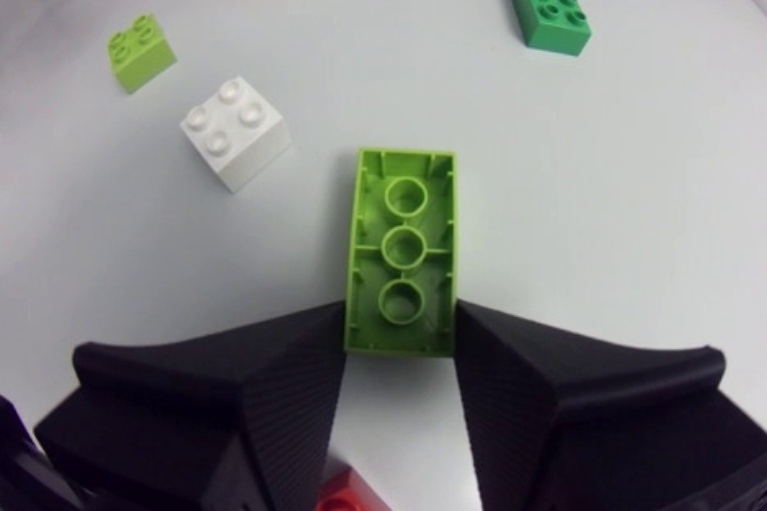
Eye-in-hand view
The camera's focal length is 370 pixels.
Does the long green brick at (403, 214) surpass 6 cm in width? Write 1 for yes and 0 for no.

0

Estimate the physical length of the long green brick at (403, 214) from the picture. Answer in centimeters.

6.3 cm

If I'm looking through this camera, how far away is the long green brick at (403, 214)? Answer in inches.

4.3 in

